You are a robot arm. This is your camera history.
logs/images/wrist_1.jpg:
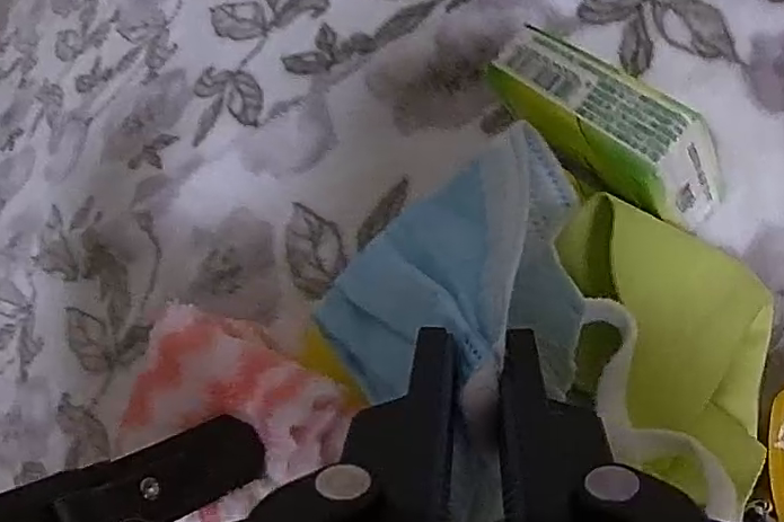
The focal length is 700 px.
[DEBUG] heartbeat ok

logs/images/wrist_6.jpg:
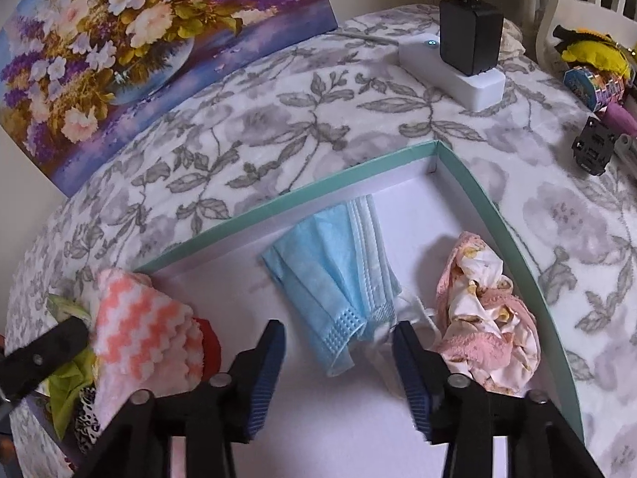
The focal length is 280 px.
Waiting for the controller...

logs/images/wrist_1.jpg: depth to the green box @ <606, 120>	6.9 inches.
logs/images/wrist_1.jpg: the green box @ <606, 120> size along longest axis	3.0 inches.
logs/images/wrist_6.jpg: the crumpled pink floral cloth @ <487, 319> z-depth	4.7 inches.
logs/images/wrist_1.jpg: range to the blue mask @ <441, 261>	6.7 inches.
